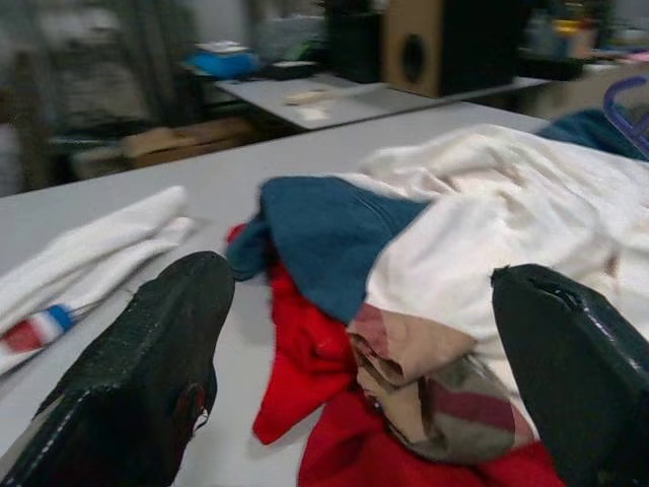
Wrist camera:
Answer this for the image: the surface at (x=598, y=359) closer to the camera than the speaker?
Yes.

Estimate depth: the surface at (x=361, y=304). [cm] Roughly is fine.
28 cm.

